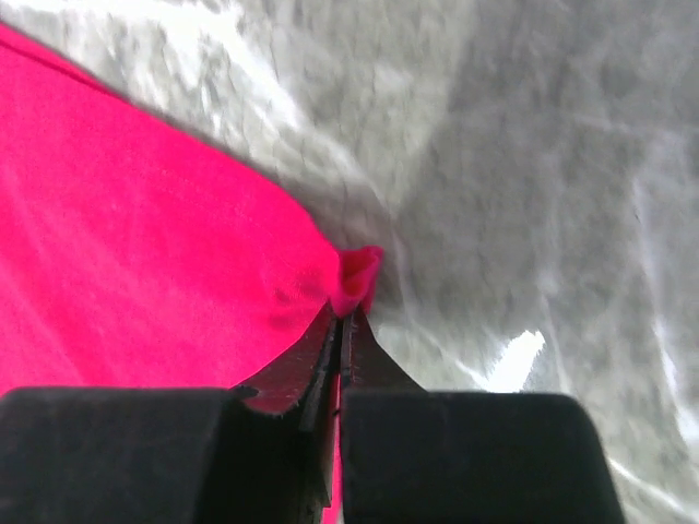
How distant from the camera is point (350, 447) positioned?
0.031m

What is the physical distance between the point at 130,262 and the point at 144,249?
1.0 cm

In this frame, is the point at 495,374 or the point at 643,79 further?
the point at 495,374

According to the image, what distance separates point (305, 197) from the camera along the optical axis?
0.475 ft

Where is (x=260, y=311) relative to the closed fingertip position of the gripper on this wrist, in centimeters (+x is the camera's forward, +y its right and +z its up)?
(1.3, -3.1, -0.1)

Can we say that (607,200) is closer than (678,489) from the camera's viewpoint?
Yes

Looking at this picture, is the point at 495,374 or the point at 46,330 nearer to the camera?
the point at 495,374

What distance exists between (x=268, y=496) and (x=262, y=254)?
111 millimetres

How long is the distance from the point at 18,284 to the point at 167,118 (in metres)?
0.114

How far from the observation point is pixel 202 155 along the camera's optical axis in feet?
0.490

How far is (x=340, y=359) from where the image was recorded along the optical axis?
10.4 cm

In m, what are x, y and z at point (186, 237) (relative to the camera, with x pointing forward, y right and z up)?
(0.161, -0.064, 0.008)

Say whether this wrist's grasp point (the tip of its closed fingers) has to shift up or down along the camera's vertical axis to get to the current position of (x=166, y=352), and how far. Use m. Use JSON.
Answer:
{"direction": "down", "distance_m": 0.021}

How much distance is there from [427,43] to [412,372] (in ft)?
0.353

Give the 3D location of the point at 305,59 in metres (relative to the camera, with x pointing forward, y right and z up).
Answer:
(0.129, -0.016, 0.061)

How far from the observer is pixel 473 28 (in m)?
0.113

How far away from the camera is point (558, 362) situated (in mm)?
138

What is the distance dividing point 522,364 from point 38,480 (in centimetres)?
13.7

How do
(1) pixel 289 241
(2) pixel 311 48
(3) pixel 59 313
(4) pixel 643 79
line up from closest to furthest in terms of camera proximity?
(4) pixel 643 79, (2) pixel 311 48, (1) pixel 289 241, (3) pixel 59 313

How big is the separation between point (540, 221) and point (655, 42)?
50mm

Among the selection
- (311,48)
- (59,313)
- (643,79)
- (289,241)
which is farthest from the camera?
(59,313)

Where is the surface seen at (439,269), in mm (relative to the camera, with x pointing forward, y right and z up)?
(139, 26, -3)

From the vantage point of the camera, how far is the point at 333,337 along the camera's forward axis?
0.361 feet

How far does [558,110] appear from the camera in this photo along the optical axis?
113 mm

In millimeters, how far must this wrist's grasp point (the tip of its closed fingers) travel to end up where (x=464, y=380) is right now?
49

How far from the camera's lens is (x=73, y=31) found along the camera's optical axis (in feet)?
0.495

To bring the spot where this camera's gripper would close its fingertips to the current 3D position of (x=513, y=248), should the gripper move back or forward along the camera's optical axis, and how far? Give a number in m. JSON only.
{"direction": "back", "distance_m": 0.020}
